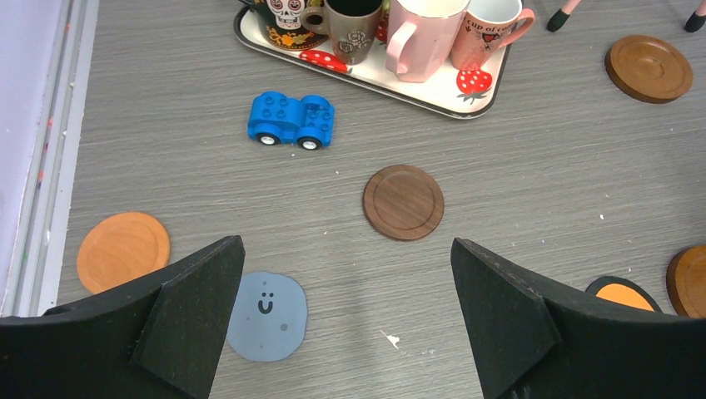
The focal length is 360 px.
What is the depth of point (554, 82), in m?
0.476
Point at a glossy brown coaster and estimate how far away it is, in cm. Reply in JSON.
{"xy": [403, 197], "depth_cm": 39.9}
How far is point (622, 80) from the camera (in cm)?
46.8
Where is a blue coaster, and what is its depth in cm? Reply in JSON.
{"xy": [268, 316], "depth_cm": 35.0}
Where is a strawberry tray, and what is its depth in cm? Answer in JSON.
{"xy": [442, 95], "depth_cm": 45.5}
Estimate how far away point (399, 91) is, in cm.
45.2
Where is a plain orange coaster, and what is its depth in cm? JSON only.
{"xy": [126, 247], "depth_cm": 36.5}
